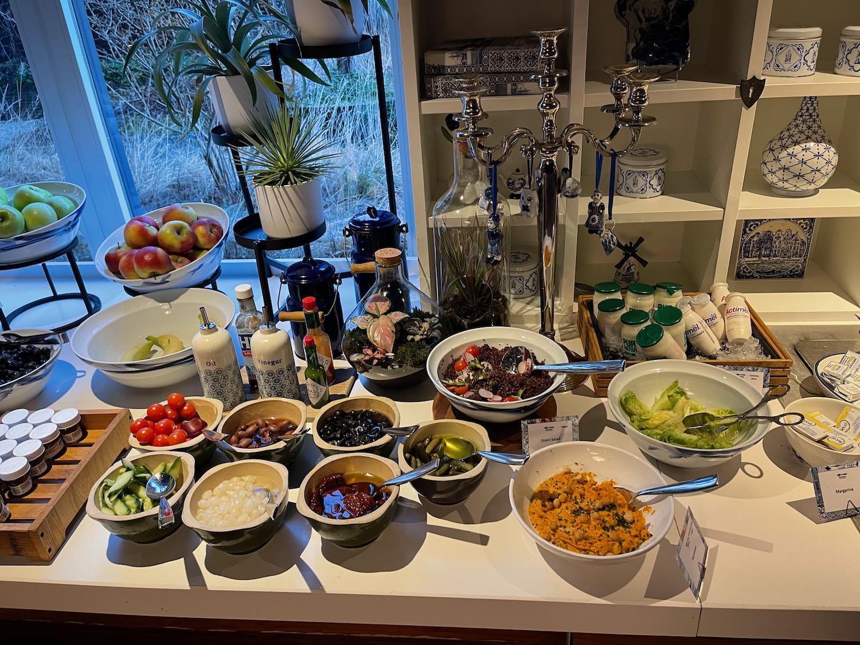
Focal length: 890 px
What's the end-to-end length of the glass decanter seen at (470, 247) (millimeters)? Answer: 362 mm.
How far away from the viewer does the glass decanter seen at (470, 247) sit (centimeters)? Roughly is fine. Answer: 175 cm.
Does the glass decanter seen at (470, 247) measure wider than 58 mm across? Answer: Yes.
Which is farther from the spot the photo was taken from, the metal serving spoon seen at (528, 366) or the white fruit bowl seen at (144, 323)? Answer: The white fruit bowl.
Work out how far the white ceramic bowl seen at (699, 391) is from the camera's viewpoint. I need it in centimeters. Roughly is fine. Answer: 154 cm.
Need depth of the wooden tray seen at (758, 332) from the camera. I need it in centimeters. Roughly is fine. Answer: 167 cm.
